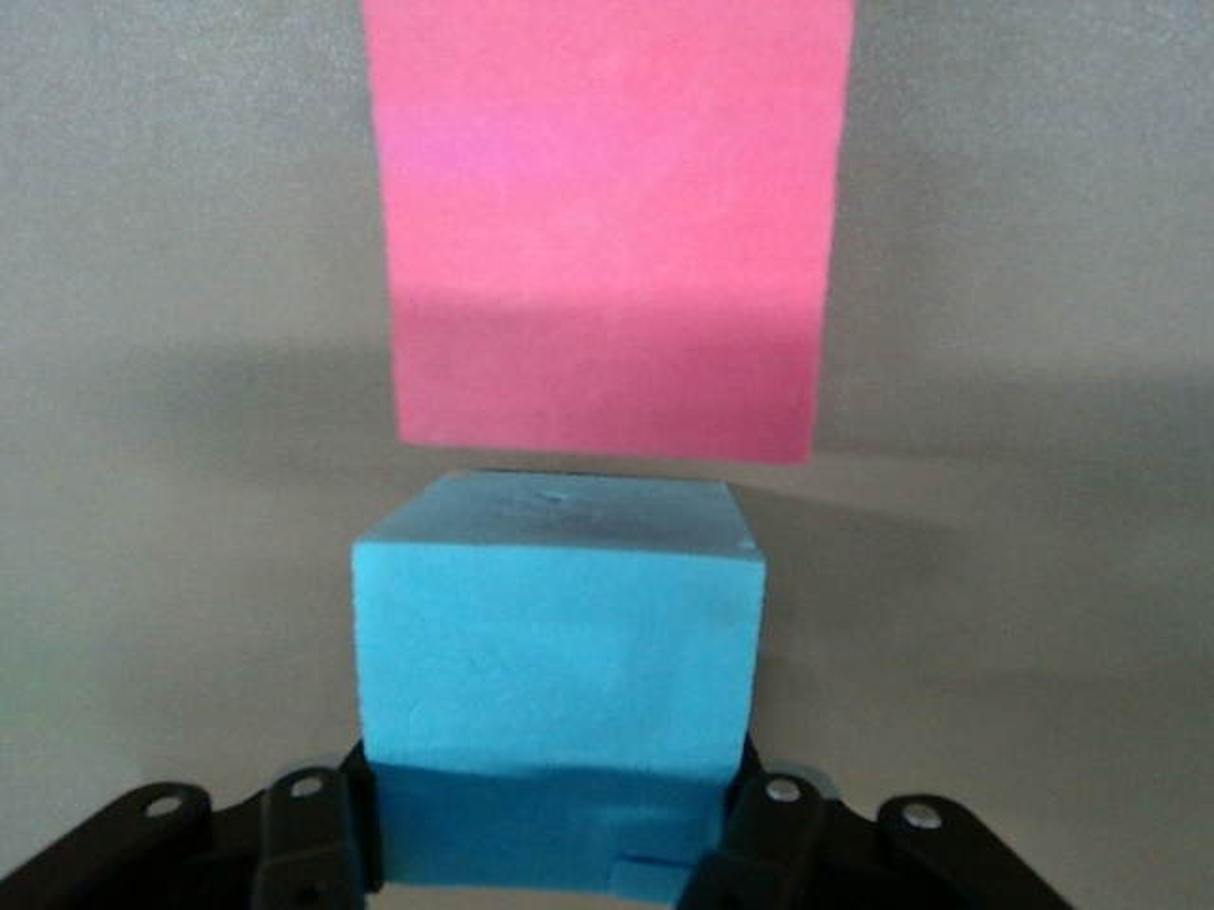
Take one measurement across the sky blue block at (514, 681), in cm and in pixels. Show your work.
Physical size ≈ 5.8 cm
Edge pixels: (359, 674), (749, 694)
Size in pixels = √((749 - 359)² + (694 - 674)²) = 391 px
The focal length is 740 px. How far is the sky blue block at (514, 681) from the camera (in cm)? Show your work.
Depth = focal length · physical size / size in pixels = 740 · 5.8 / 391 = 11.0 cm
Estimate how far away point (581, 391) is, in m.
0.10
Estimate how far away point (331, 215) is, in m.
0.16
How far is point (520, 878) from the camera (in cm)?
11.6
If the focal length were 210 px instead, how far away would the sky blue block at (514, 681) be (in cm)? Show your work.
Depth = focal length · physical size / size in pixels = 210 · 5.8 / 391 = 3.1 cm
